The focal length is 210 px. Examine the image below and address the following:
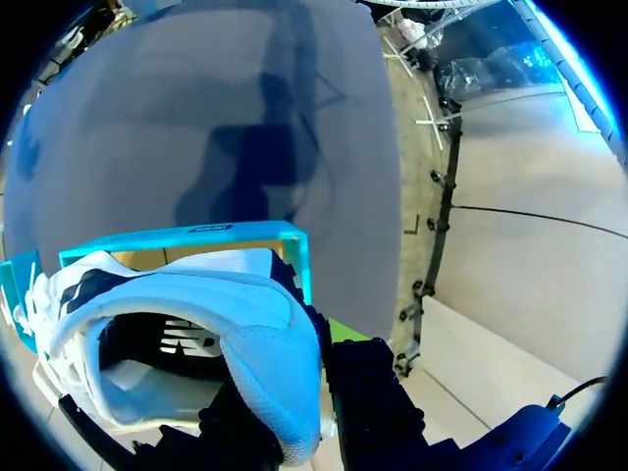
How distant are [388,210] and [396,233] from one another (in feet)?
0.17

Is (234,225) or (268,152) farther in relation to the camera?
(268,152)

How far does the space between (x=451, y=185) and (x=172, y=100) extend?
5.555ft

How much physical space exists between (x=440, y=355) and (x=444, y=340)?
0.18 meters

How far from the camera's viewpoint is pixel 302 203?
34.3cm

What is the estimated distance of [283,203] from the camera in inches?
13.18

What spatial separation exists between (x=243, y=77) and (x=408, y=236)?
1.35 m

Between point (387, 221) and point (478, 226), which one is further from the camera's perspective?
point (478, 226)

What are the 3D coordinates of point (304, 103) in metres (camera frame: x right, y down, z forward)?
(-0.014, -0.244, 0.313)

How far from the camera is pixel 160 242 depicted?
17.0 centimetres

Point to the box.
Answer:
(196, 235)

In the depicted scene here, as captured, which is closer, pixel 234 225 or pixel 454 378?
pixel 234 225

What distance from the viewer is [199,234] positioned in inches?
7.77

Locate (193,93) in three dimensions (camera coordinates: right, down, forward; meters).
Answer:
(-0.213, -0.263, 0.257)

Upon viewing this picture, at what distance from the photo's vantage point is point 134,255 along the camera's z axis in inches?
10.65

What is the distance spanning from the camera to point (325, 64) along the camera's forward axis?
0.30m

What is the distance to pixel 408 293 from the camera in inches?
56.31

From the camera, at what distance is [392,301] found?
0.43 m
